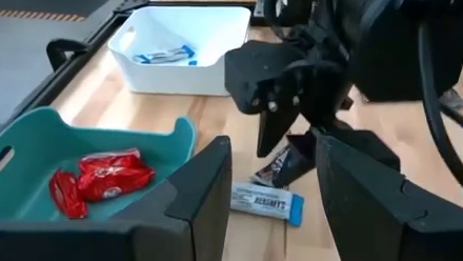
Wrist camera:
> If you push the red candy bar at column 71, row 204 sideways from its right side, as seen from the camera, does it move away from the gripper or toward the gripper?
away from the gripper
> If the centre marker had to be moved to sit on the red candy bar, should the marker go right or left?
left
